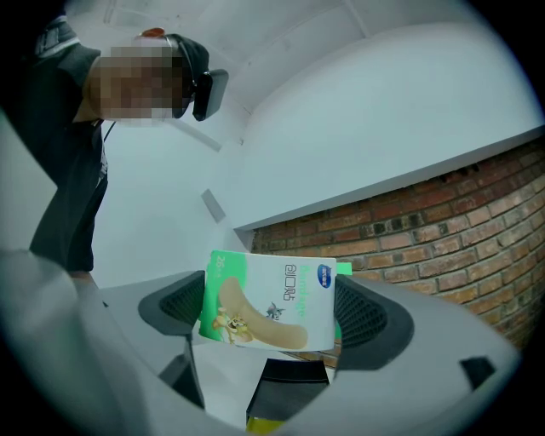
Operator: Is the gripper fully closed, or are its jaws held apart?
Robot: Held apart, around a box
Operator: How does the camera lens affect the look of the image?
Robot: Wide fisheye distortion with dark corners
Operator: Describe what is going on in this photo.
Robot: A gripper with dark ribbed pads is holding a small green and white box with a picture of a bandage and cartoon characters on it. A person in dark clothing with a device on their head leans in from the upper left, with their face pixelated. Behind them are white walls and a ceiling, with a section of brick wall on the right.
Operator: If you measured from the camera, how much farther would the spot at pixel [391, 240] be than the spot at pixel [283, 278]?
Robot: Approx. 286mm
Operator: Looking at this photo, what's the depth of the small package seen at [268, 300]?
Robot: Approx. 75mm
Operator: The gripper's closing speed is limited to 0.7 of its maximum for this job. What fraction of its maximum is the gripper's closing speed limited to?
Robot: 0.7 of maximum
